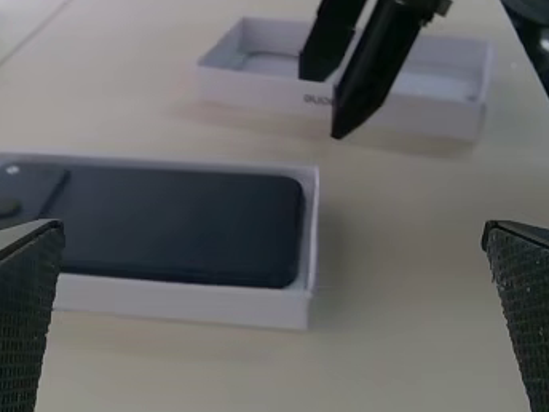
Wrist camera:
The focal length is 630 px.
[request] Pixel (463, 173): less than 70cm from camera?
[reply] Yep
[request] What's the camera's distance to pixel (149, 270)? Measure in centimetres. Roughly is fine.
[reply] 25cm
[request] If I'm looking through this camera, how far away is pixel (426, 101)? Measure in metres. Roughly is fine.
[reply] 0.36m
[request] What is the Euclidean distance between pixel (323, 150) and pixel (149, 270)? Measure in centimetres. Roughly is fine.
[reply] 14cm
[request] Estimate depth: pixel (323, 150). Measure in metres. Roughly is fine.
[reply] 0.35m
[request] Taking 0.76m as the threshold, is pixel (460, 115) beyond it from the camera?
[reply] Nope
